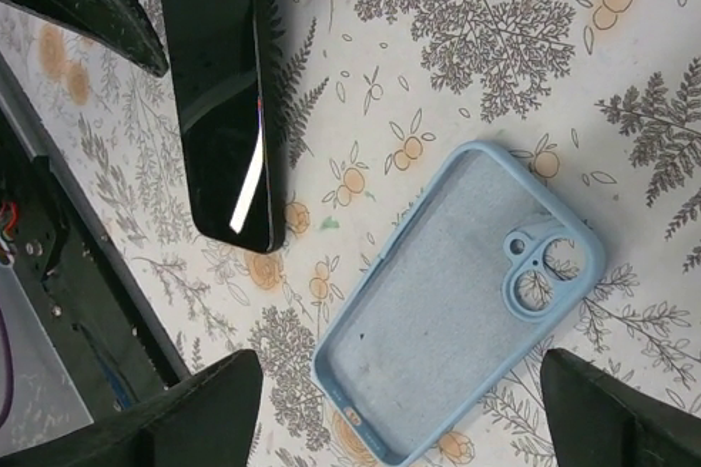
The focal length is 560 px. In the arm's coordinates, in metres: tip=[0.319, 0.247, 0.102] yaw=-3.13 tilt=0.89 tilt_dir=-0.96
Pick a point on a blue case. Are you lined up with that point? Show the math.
Blue case: pixel (490, 259)
Where the gripper would land if lowered vertically: (530, 308)
Gap right in the picture ≈ -0.017 m
Gap up in the picture ≈ 0.019 m
Picture right, in the arm's axes = (cos(yaw), sin(yaw)) = (cos(-3.13), sin(-3.13)) = (-1.000, -0.012)
Picture up, in the arm's axes = (-sin(yaw), cos(yaw)) = (0.012, -1.000)
Move = gap right × picture right + gap up × picture up = -0.017 × (-1.000, -0.012) + 0.019 × (0.012, -1.000) = (0.017, -0.019) m
Goal = tip + move = (0.319, 0.247) + (0.017, -0.019) = (0.336, 0.228) m
Length of the move = √(0.017² + (-0.019)²) = 0.025 m
Lined up (within 0.02 m)? 0.025 ≥ 0.02, so no
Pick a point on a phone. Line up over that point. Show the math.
Phone: pixel (215, 2)
Where the gripper would land if lowered vertically: (530, 308)
Gap right in the picture ≈ -0.159 m
Gap up in the picture ≈ 0.141 m
Picture right, in the arm's axes = (cos(yaw), sin(yaw)) = (cos(-3.13), sin(-3.13)) = (-1.000, -0.012)
Picture up, in the arm's axes = (-sin(yaw), cos(yaw)) = (0.012, -1.000)
Move = gap right × picture right + gap up × picture up = -0.159 × (-1.000, -0.012) + 0.141 × (0.012, -1.000) = (0.161, -0.139) m
Goal = tip + move = (0.319, 0.247) + (0.161, -0.139) = (0.480, 0.108) m
Length of the move = √(0.161² + (-0.139)²) = 0.213 m
Lined up to begin with (within 0.02 m)? 0.213 ≥ 0.02, so no
